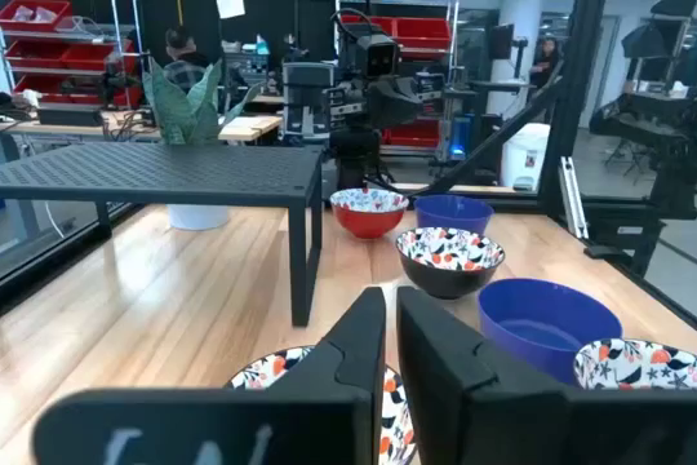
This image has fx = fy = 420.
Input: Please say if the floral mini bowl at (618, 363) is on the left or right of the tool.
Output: right
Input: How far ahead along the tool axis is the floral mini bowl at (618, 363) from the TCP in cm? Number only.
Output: 16.4
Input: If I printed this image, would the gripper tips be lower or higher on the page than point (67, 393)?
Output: higher
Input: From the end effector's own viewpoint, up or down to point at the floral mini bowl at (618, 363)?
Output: down
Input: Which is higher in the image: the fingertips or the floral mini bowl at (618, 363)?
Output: the fingertips
